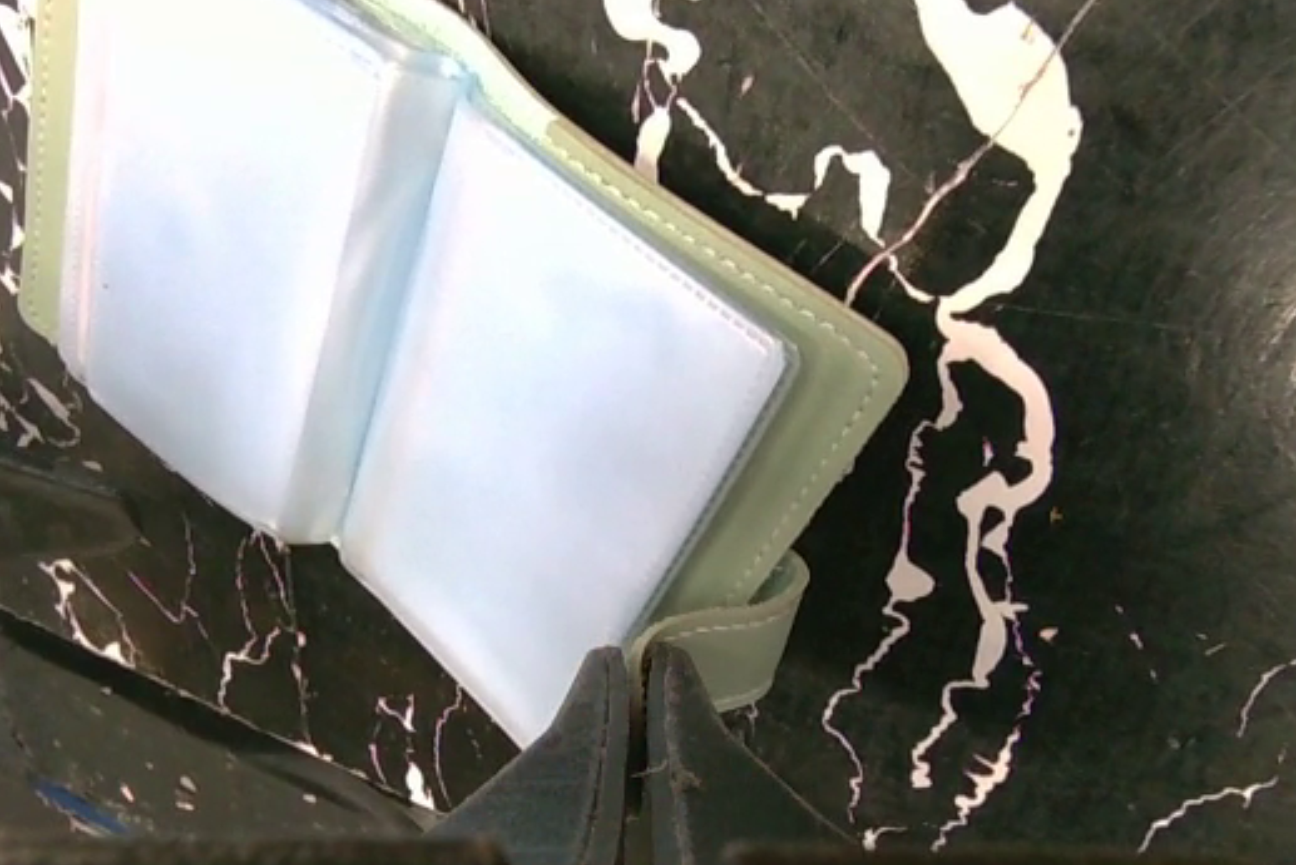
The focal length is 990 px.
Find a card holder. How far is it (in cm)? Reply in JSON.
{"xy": [337, 267], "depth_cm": 14.8}
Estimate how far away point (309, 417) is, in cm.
16.4
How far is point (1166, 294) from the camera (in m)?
0.119
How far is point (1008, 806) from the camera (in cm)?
16.3
